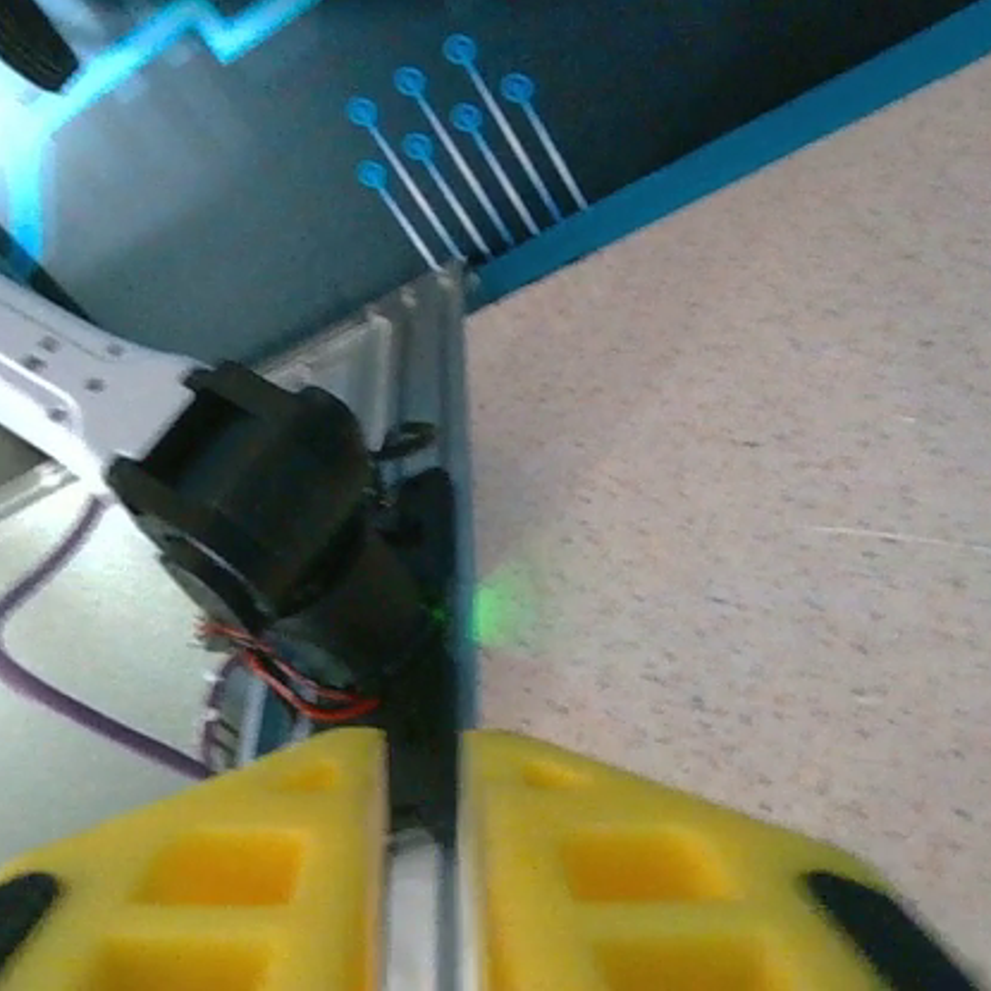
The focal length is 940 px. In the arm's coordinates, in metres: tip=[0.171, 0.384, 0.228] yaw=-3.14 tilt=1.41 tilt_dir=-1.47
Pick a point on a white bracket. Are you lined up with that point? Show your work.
White bracket: at (1, 347)
Where the gripper would land, going straight down: below the picture
Offset right in the picture ≈ -0.190 m
Offset up in the picture ≈ 0.247 m
Picture right, in the arm's axes = (cos(yaw), sin(yaw)) = (cos(-3.14), sin(-3.14)) = (-1.000, -0.002)
Picture up, in the arm's axes = (-sin(yaw), cos(yaw)) = (0.002, -1.000)
Move = offset right × picture right + offset up × picture up = -0.190 × (-1.000, -0.002) + 0.247 × (0.002, -1.000) = (0.190, -0.247) m
New position = tip + move = (0.171, 0.384) + (0.190, -0.247) = (0.361, 0.137) m
Distance to move = √(0.190² + (-0.247)²) = 0.312 m
Lined up (within 0.02 m)? 0.312 ≥ 0.02, so no
